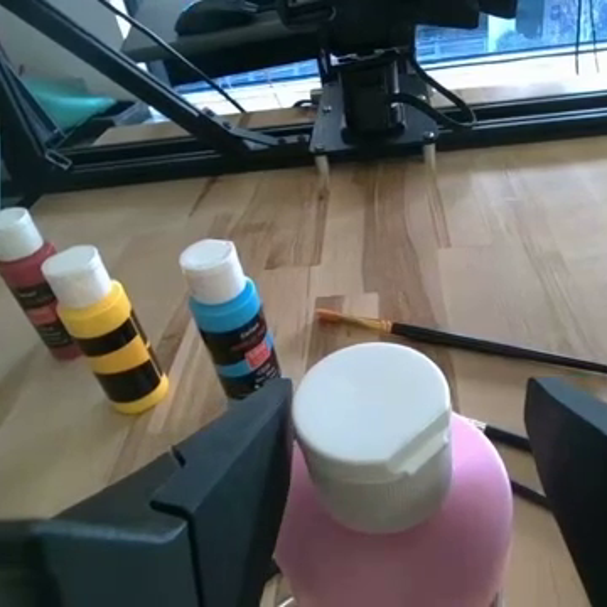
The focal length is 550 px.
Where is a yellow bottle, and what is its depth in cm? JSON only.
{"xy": [96, 312], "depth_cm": 27.4}
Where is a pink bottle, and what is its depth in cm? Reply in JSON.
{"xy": [397, 520], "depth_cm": 9.3}
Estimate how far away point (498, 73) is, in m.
3.12
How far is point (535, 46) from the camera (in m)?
3.21
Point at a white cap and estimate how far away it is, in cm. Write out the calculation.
Location: (375, 395)
Edge pixels: (369, 344), (374, 531)
Span in pixels = √((374 - 369)² + (531 - 344)²) = 187 px
Physical span ≈ 3.2 cm
Depth = focal length · physical span / span in pixels = 550 · 3.2 / 187 = 9.4 cm
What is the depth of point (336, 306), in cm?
37.5
